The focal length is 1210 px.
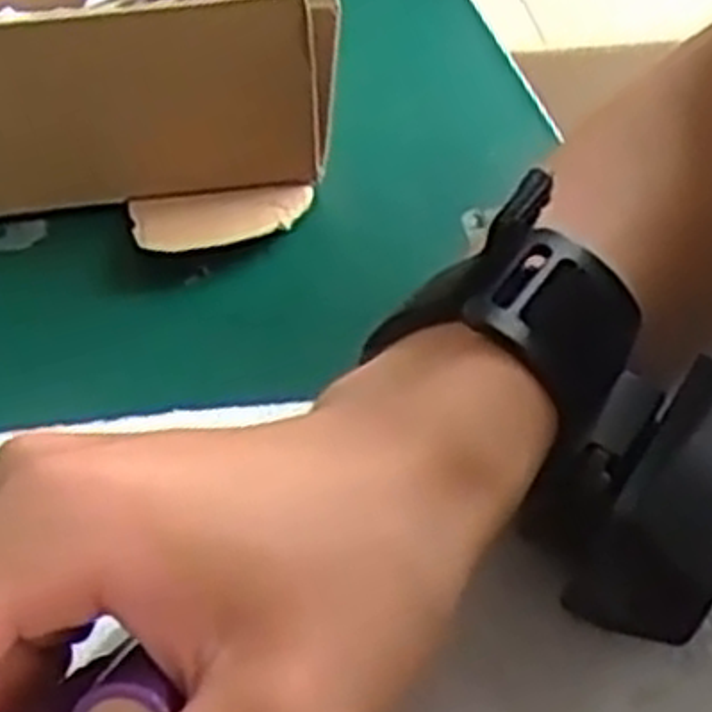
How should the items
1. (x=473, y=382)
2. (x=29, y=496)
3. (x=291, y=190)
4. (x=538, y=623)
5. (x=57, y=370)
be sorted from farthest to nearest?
1. (x=291, y=190)
2. (x=57, y=370)
3. (x=538, y=623)
4. (x=473, y=382)
5. (x=29, y=496)

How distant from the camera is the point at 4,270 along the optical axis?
1.347 ft

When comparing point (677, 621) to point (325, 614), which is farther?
point (677, 621)

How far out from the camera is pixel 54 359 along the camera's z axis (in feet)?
1.277

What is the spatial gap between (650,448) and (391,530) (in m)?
0.087

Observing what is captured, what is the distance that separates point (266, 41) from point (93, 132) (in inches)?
2.65

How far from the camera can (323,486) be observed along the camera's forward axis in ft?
0.691

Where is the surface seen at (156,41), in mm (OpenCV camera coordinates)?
(-66, -104, 399)

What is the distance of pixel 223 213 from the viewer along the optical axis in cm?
42.4

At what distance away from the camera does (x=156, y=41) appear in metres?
0.399

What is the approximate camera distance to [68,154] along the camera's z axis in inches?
16.36

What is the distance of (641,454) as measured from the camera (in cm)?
27.1

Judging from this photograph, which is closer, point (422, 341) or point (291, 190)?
point (422, 341)

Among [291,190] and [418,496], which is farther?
[291,190]

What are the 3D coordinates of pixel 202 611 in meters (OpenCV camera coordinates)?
(-0.024, 0.040, 0.187)

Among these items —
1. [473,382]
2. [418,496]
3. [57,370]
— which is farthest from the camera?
[57,370]

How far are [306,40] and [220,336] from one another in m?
0.104

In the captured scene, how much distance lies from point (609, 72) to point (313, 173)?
12.51 inches

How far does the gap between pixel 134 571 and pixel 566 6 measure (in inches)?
31.77

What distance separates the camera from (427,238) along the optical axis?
0.428 meters

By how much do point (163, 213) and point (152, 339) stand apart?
0.056 metres

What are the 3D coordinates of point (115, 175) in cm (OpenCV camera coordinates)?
(-8.5, -6.4, 42.4)

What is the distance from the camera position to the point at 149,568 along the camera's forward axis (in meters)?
0.183
